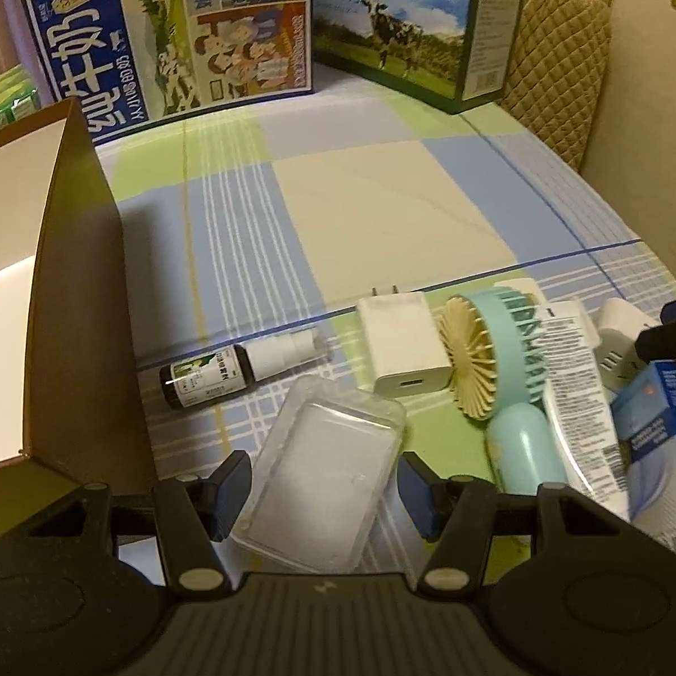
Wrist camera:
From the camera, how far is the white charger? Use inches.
Approximately 8.3 inches.
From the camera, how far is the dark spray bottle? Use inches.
Approximately 8.3 inches.
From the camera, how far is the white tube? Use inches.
Approximately 7.5 inches.
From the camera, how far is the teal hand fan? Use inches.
Approximately 6.9 inches.
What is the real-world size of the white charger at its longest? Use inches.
Approximately 2.2 inches.
